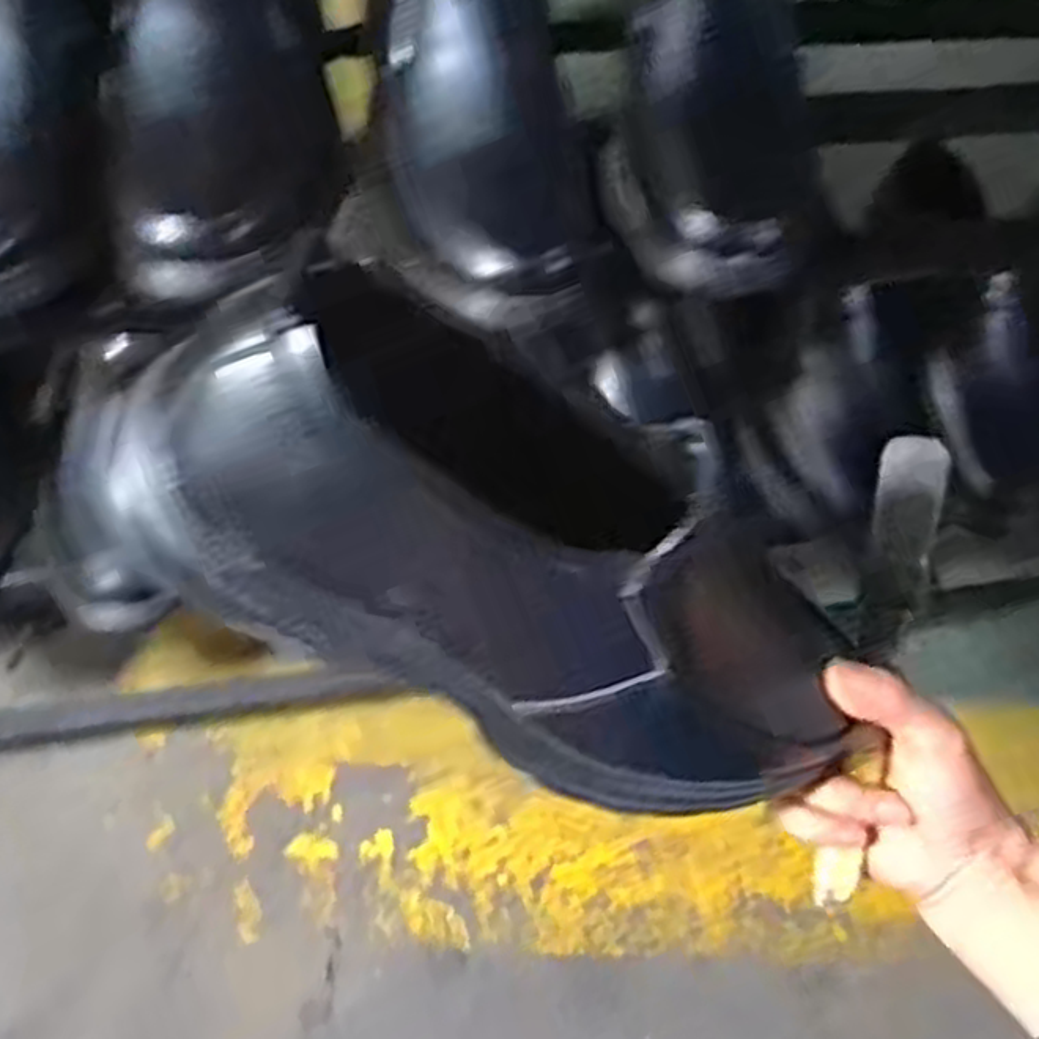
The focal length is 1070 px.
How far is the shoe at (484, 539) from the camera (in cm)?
32.8
